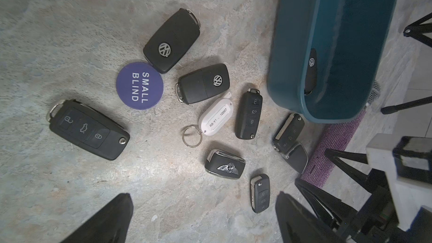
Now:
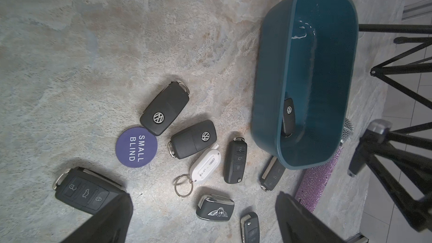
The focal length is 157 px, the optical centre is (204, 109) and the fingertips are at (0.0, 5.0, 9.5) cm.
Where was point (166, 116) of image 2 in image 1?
[173, 49]
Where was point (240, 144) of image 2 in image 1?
[255, 96]
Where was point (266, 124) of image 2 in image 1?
[287, 71]
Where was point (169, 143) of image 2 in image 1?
[177, 86]
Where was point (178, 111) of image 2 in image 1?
[187, 46]
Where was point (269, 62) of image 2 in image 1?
out of view
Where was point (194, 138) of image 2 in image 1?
[204, 81]
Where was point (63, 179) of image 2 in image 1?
[58, 110]
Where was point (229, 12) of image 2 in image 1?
out of view
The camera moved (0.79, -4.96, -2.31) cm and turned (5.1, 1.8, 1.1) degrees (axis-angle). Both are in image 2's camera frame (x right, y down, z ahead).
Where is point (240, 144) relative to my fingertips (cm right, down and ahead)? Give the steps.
Match in image 1: (255, 96)
Lens distortion: small, but non-square pixels can throw off triangulation
Estimated depth ≈ 24.3 cm
Right of the camera ≈ 5.5 cm
Down from the camera ≈ 5.1 cm
Offset = (right, down, depth) - fingertips = (5.5, 5.1, 24.3) - (0.0, 5.0, 9.5) = (5.5, 0.1, 14.8) cm
Between the fingers? no
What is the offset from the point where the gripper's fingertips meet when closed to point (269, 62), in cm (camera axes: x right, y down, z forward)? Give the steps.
Match in image 1: out of view, so can't triangulate
Estimated depth ≈ 22.9 cm
Right of the camera ≈ 9.4 cm
Down from the camera ≈ -6.4 cm
Offset = (right, down, depth) - fingertips = (9.4, -6.4, 22.9) - (0.0, 5.0, 9.5) = (9.4, -11.4, 13.4) cm
Between the fingers? no
